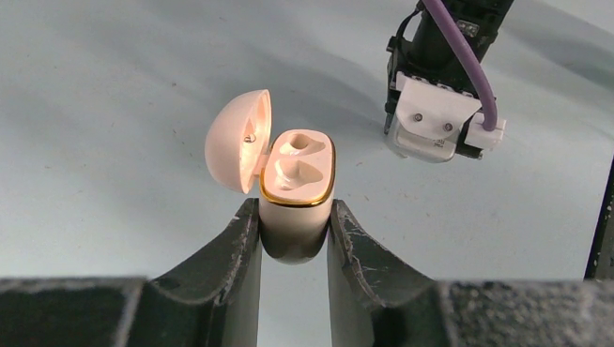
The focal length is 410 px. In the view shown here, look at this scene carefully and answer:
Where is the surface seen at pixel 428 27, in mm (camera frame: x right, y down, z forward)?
(91, -110, 299)

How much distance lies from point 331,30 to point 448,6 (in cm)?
21.8

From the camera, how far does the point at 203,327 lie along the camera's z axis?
50mm

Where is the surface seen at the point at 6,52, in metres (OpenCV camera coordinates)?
(-0.320, -0.128, 0.418)

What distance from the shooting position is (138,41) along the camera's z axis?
1.450 ft

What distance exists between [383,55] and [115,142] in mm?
309

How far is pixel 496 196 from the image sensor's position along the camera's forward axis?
1.370 feet

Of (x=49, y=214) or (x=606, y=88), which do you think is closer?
(x=49, y=214)

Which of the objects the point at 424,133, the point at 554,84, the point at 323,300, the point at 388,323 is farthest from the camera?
the point at 554,84

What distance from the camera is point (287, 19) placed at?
0.478 metres

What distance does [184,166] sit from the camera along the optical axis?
0.391 metres

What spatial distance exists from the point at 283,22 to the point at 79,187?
284 mm

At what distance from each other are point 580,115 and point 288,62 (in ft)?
1.140

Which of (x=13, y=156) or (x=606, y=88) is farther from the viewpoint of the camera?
(x=606, y=88)

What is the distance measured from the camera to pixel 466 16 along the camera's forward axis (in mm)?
282

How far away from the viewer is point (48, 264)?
1.124 feet

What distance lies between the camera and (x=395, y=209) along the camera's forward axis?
1.309 feet

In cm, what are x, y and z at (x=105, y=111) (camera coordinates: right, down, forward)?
(-20.4, -6.3, 40.4)

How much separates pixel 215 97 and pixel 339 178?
0.157 meters

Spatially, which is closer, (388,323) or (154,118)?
(388,323)

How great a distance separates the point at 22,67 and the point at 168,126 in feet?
0.561

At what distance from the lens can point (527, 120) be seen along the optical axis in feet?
1.510

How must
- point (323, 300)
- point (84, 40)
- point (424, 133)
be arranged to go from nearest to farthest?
point (424, 133), point (323, 300), point (84, 40)
